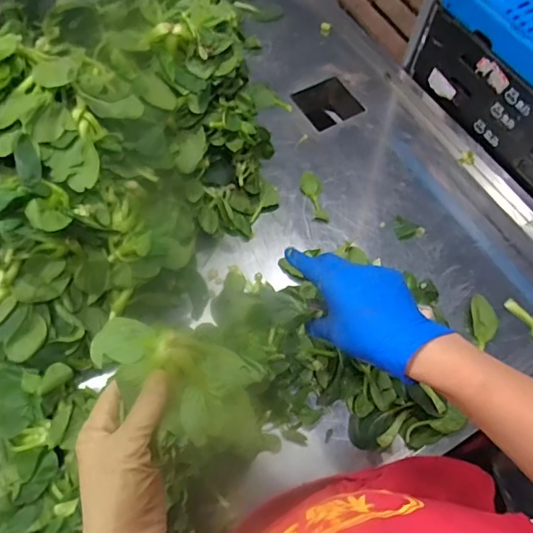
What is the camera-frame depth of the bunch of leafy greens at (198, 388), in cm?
37.6
